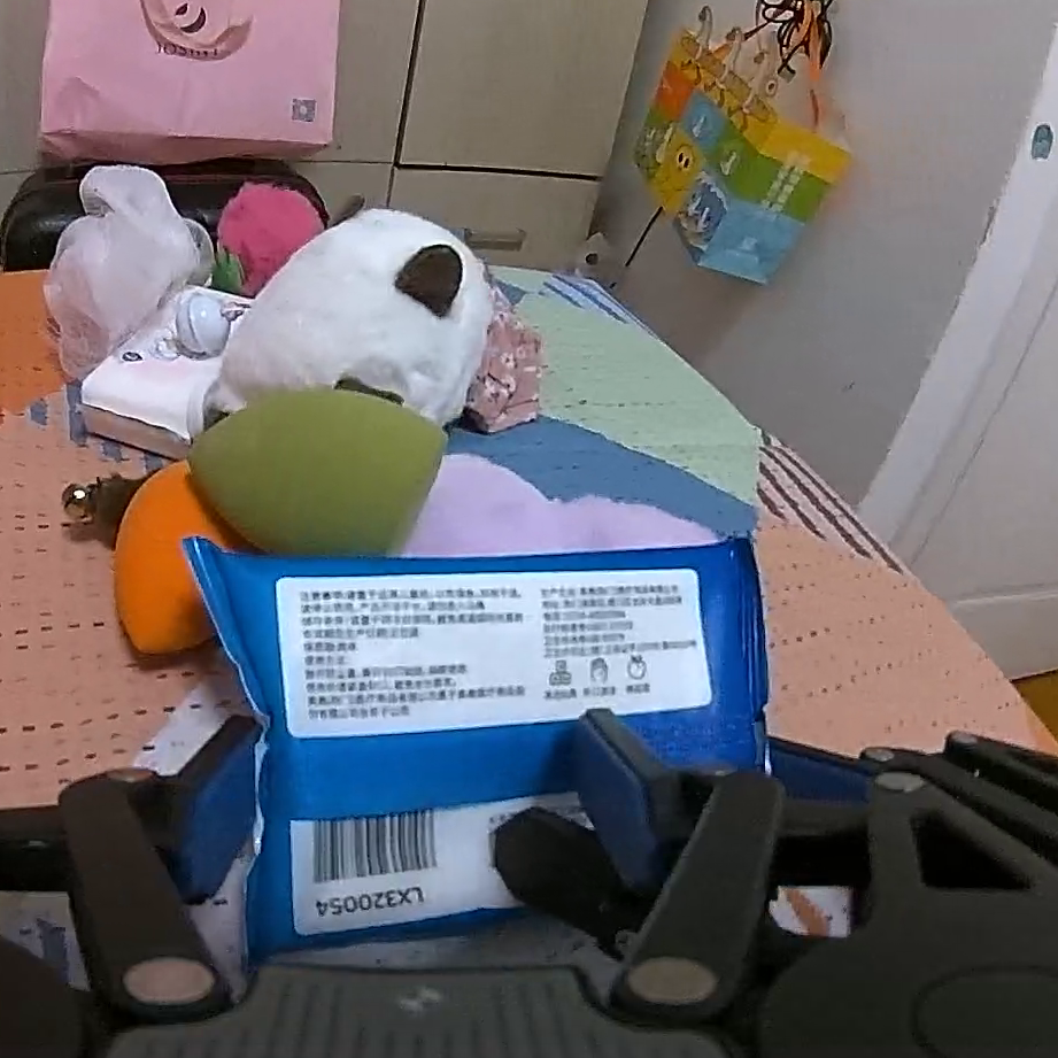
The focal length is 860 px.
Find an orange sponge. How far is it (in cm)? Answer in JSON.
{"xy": [160, 572], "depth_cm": 18.5}
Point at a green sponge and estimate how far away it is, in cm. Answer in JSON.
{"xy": [315, 480], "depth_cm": 17.5}
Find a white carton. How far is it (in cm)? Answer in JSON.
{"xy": [148, 388], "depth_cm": 25.1}
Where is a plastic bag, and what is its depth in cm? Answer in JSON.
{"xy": [120, 262], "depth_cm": 26.6}
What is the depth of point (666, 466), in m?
0.30
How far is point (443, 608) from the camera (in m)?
0.16
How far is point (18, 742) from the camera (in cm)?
17.0
